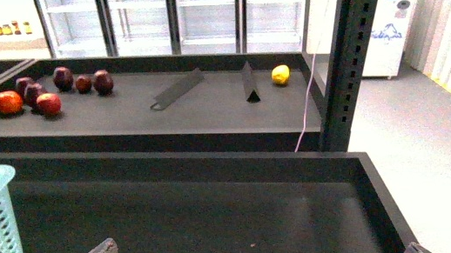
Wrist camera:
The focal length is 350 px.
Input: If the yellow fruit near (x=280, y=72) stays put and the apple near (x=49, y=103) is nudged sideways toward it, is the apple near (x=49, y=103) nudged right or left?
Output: right
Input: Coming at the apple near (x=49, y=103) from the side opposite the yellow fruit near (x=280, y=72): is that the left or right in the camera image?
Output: left
